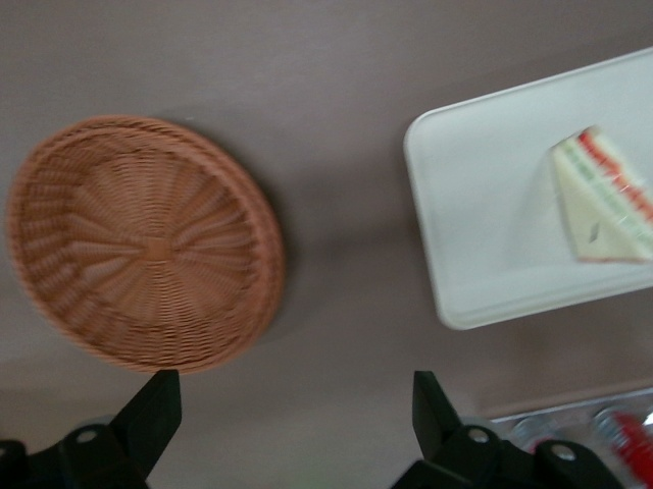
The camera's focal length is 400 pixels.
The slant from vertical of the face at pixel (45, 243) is 33°.
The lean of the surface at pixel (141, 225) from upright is 88°.
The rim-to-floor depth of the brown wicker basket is 5.0 cm.
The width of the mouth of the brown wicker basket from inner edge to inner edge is 27.1 cm.
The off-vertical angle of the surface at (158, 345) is 37°.
